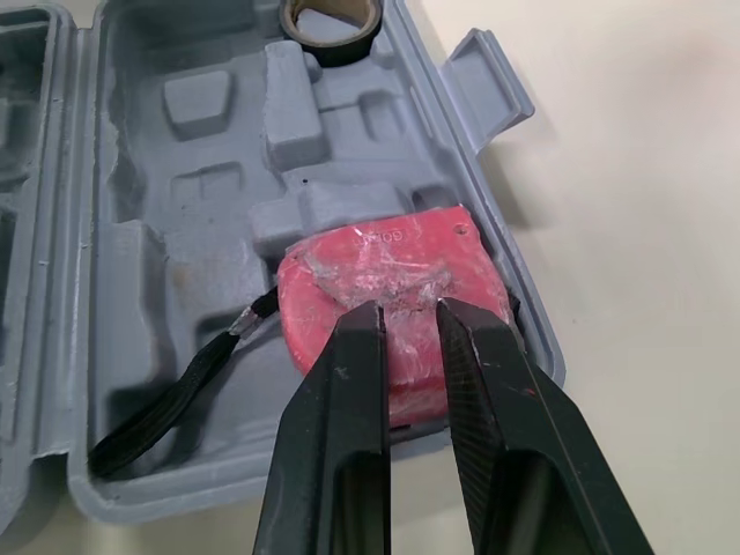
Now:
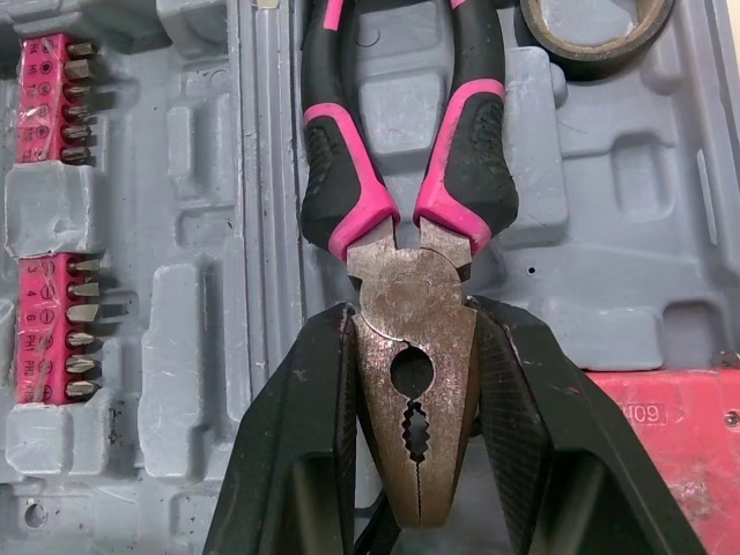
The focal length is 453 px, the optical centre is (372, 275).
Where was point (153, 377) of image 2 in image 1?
out of view
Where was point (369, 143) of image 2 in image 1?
[170, 116]
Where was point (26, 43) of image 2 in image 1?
out of view
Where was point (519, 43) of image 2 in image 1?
[285, 49]
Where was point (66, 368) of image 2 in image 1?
out of view
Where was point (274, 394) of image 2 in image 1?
on the gripper
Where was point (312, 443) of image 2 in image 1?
on the gripper
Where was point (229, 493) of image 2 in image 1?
on the gripper
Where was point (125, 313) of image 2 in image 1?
out of view
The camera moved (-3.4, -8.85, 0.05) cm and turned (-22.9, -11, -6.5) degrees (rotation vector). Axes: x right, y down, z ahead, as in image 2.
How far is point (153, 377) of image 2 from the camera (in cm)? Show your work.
Same point in image 1: out of view, so can't triangulate
Depth by eye ≈ 13.6 cm
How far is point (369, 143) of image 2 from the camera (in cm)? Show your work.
Same point in image 1: (170, 116)
Lens distortion: small
Corrected for the turn = (170, 116) rotated by (22.9, 11, 6.5) degrees = (263, -137)
Parallax in y = -137 − 143 = -280 px
Pixels from centre = -137 − 275 = -412 px
Depth = (focal length × move down − pixels from centre × move ahead) ÷ parallax = (453 × (-8.85) − (-412) × 0.05) ÷ (-280) = (-4009.05 − (-20.6)) ÷ (-280) = -3988.45 ÷ (-280) = 14.2 cm
